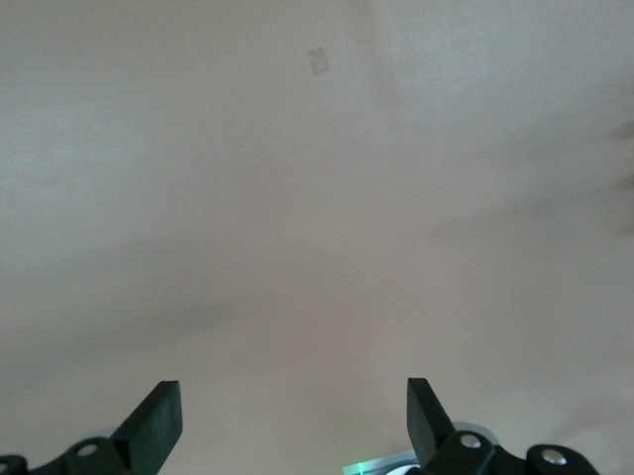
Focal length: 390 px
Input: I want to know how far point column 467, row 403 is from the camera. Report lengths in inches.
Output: 25.2 in
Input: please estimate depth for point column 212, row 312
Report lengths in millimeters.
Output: 563 mm
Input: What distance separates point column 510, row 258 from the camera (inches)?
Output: 23.1 in
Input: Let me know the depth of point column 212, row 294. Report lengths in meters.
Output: 0.557 m
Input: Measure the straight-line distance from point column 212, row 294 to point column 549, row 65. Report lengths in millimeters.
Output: 572 mm
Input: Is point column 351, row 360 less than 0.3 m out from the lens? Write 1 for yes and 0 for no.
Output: 0
